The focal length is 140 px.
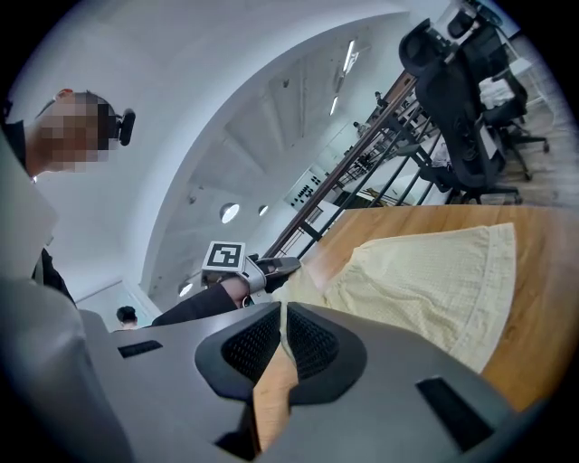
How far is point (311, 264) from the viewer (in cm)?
72.2

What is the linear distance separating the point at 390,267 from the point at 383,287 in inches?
1.90

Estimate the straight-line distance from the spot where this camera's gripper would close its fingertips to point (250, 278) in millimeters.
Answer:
115

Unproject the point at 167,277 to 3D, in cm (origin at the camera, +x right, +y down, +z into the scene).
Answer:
(-418.1, 150.3, 377.6)

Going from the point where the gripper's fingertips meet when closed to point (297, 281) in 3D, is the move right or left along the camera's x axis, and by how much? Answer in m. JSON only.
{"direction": "right", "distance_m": 0.027}

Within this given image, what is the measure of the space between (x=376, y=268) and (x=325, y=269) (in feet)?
0.920

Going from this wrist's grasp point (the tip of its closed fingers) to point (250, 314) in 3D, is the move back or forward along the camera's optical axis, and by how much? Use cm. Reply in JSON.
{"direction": "back", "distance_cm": 2.3}

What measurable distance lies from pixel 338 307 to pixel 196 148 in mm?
1605

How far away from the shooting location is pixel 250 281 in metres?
0.206

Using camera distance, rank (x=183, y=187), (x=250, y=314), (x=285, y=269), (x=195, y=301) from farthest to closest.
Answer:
(x=183, y=187) > (x=285, y=269) > (x=195, y=301) > (x=250, y=314)

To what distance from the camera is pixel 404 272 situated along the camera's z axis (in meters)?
0.204

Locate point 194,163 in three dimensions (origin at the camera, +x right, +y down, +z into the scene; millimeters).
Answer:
(-947, -730, 1142)

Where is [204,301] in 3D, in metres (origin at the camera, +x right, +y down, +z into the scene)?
(-0.121, 0.099, 0.170)

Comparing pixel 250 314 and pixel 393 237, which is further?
pixel 393 237

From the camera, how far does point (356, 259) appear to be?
1.238 ft

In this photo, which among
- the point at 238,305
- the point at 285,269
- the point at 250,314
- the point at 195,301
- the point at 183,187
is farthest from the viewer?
the point at 183,187

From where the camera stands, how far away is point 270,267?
259mm

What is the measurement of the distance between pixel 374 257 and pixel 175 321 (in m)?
0.416

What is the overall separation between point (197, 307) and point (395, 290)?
32.2 centimetres

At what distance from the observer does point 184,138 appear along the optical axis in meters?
0.977

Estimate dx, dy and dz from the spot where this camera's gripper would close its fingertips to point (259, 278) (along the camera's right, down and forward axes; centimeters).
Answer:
(-3.8, 1.9, 10.6)

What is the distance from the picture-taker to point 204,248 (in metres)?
5.181

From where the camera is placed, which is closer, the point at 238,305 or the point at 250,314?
the point at 250,314

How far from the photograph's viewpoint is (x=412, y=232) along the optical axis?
0.257 m

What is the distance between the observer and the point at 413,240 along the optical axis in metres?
0.228

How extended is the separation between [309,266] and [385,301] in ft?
1.738

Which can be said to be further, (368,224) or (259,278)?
(368,224)
